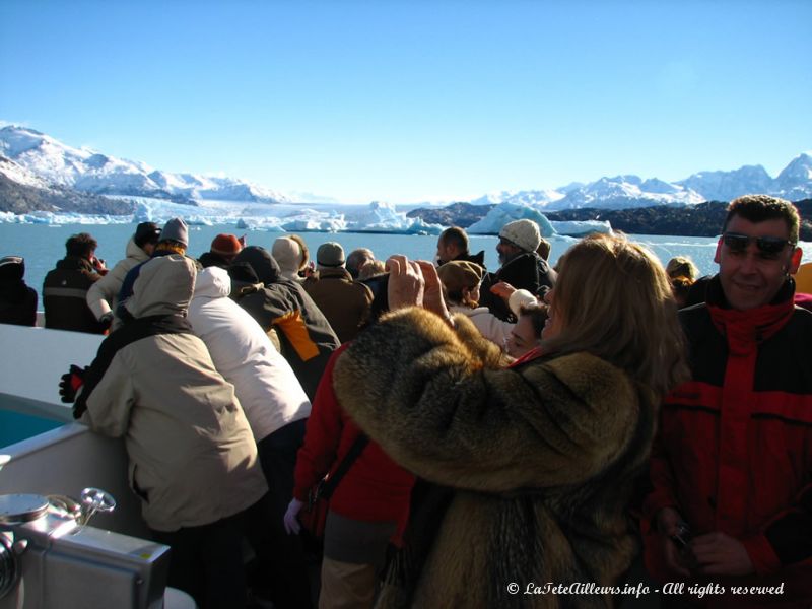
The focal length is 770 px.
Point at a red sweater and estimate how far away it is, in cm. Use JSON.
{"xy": [364, 474], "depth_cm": 200.4}
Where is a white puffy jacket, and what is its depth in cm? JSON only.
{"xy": [246, 356], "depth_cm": 264.8}
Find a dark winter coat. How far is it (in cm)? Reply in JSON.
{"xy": [284, 315], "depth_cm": 315.5}
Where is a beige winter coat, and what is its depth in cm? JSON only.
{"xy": [176, 414], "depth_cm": 234.4}
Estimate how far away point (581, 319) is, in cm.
170.2
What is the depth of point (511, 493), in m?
1.59
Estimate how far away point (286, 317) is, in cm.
317.2
